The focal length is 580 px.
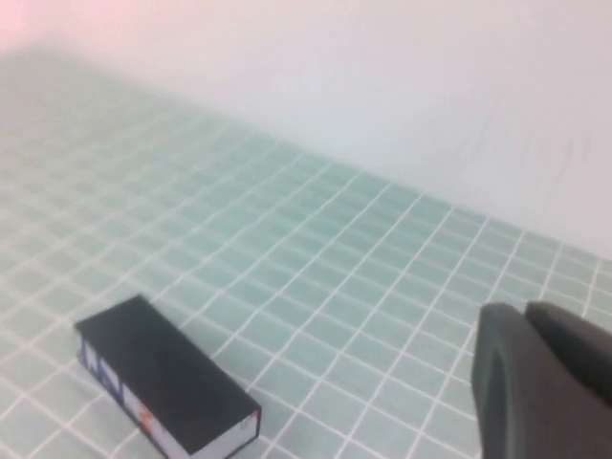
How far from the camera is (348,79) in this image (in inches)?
31.04

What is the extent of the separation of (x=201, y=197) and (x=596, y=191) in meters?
0.493

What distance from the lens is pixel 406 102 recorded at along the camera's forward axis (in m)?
0.765

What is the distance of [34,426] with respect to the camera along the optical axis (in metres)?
0.458

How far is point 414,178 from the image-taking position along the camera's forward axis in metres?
0.819

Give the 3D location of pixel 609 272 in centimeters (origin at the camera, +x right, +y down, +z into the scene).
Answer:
(38.3, 3.8, 73.4)

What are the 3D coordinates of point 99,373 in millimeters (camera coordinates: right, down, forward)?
(-171, 110, 490)

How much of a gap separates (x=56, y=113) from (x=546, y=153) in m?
0.707

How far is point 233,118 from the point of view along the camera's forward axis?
91.2cm

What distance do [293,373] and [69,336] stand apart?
0.209m

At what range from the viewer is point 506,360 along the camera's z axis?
9.6 centimetres

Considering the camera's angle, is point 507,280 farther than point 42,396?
Yes

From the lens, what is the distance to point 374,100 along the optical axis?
786mm

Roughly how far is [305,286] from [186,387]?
0.216 metres

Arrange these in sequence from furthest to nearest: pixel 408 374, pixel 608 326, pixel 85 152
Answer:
pixel 85 152, pixel 608 326, pixel 408 374

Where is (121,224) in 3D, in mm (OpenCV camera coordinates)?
(-216, -21, 691)

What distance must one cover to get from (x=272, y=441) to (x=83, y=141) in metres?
0.560

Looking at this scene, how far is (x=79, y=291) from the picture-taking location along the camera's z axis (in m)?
0.590

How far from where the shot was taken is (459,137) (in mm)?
756

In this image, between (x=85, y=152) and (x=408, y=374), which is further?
(x=85, y=152)

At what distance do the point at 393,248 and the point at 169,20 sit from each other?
0.490 meters

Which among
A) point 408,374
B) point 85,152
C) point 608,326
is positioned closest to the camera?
point 408,374

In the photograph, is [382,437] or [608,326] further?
[608,326]
